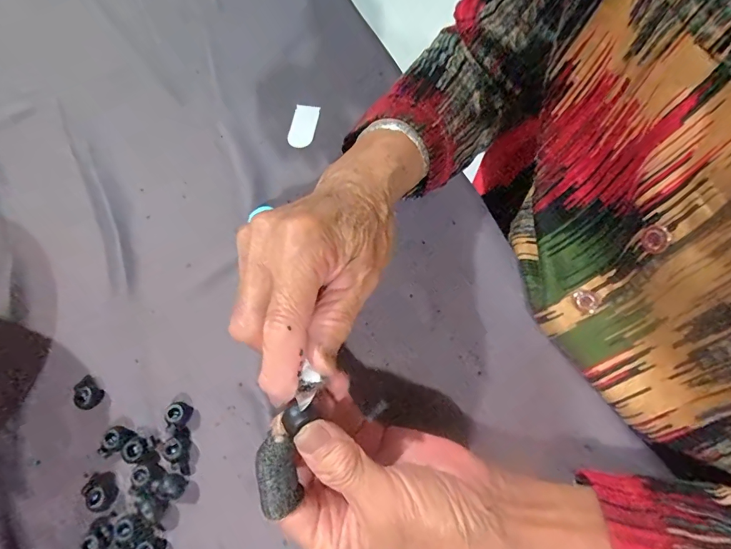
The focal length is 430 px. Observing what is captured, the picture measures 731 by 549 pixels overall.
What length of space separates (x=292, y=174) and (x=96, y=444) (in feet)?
0.813

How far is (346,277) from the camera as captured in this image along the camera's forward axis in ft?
0.679

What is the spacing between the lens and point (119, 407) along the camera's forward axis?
29.0cm

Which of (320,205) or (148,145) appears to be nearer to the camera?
(320,205)

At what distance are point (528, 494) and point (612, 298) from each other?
13.2 cm

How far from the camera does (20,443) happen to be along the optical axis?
0.272 m

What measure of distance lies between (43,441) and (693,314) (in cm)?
39.1

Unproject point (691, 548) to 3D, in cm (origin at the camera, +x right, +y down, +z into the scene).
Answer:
(15.8, 13.2, 20.6)

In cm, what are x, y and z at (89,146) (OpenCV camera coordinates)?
(-24.2, -11.2, 37.3)

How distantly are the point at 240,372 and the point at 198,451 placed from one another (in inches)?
2.17

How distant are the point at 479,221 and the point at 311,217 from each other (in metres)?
0.184

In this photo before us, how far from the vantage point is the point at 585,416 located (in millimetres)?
283

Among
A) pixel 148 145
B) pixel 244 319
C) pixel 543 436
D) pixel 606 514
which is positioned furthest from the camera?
pixel 148 145

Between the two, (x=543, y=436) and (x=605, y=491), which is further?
(x=543, y=436)

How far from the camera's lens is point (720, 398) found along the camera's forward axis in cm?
22.0

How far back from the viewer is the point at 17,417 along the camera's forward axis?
0.278 meters

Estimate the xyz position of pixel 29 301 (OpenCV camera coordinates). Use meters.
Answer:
(-0.254, 0.020, 0.321)

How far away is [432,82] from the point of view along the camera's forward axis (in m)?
0.322

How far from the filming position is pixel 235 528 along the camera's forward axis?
0.852 ft

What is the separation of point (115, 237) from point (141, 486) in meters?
0.191

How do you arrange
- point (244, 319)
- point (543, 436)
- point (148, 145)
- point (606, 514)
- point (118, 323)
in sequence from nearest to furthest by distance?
point (244, 319)
point (606, 514)
point (543, 436)
point (118, 323)
point (148, 145)

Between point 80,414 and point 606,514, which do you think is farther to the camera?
point 80,414

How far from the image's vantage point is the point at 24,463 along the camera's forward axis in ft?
0.880
